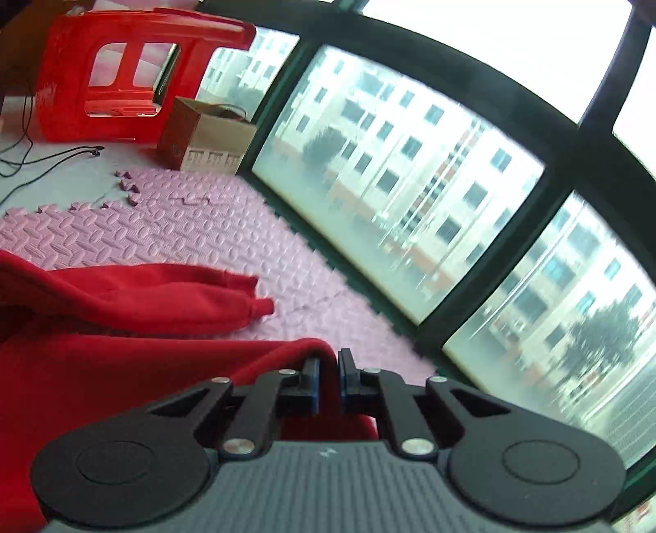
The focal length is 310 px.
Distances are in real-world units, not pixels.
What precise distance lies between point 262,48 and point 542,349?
3.171 feet

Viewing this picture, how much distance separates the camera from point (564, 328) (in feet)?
1.38

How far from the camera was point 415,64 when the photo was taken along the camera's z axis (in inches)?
17.38

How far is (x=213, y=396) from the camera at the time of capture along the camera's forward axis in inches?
2.94

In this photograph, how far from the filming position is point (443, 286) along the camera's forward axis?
1.774 ft

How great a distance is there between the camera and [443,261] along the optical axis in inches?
21.06

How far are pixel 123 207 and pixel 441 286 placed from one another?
54.7cm

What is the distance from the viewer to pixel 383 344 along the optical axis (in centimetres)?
42.3

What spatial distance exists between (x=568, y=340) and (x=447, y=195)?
0.35m

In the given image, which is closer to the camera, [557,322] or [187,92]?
[557,322]

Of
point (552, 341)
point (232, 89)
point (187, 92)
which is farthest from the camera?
point (232, 89)

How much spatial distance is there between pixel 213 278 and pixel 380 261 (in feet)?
1.23

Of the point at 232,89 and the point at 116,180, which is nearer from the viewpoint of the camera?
the point at 116,180

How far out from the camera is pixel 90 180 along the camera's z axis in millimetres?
358

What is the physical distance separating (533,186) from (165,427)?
0.53 m

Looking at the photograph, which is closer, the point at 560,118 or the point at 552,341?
the point at 560,118

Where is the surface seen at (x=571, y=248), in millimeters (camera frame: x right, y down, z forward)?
(412, -60, 390)

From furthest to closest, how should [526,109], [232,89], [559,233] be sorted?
[232,89] > [559,233] > [526,109]

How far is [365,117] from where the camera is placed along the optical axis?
1.826ft

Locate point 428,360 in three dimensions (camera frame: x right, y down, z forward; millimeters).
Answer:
(158, 119, 451)

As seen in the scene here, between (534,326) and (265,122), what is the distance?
737 millimetres

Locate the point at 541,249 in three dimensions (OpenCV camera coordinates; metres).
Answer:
(0.363, -0.059, 0.423)

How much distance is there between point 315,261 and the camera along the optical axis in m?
0.50
